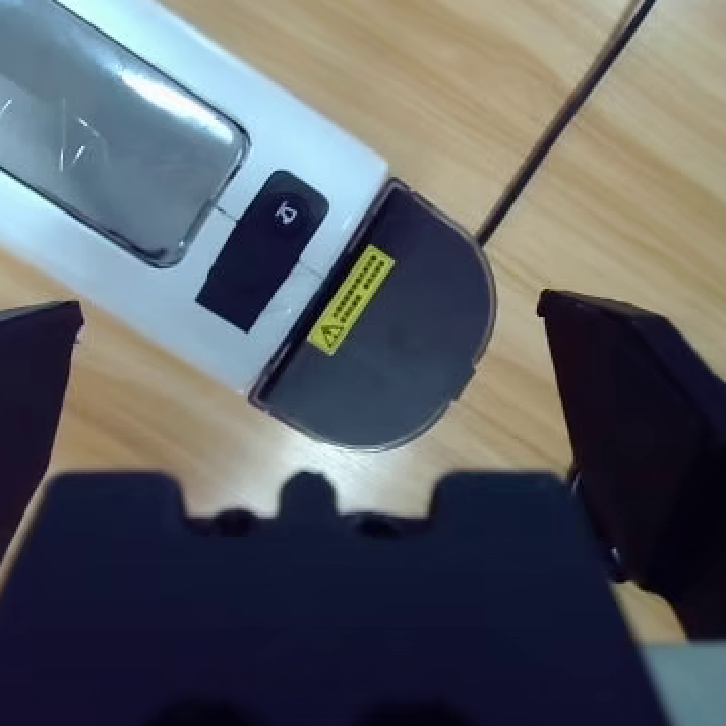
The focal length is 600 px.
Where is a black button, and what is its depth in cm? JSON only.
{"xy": [283, 216], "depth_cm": 17.9}
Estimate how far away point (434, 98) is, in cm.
39.6
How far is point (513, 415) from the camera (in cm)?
41.5
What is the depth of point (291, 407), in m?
0.238
